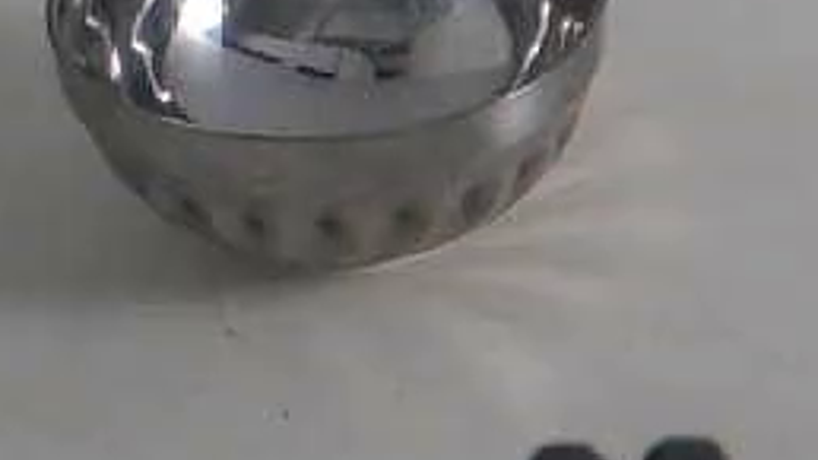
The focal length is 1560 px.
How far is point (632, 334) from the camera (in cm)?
38.3
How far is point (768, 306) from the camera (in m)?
0.394
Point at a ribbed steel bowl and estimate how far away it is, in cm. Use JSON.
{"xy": [324, 58], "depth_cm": 43.2}
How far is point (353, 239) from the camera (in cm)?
36.5
